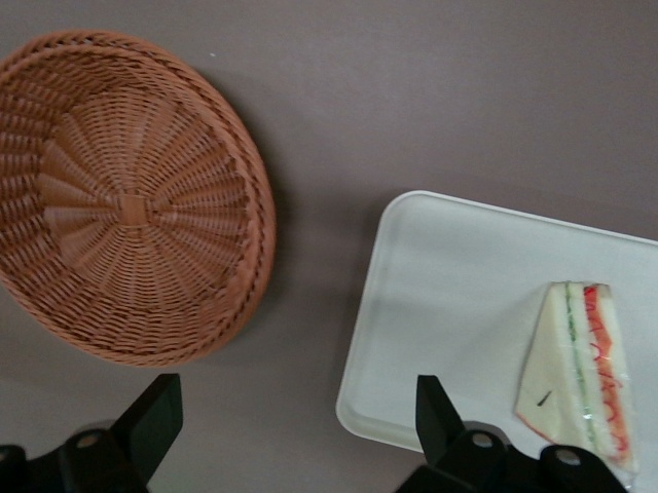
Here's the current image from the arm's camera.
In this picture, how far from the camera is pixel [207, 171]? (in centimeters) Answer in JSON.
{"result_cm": 36.1}
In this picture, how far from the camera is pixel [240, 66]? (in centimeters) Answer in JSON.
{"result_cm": 34.3}
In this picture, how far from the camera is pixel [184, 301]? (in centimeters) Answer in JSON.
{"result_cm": 40.4}
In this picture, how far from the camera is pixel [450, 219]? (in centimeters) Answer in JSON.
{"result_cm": 35.1}
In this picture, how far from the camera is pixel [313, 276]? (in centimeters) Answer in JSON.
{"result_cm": 38.8}
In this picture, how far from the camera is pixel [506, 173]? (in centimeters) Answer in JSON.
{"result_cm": 33.5}
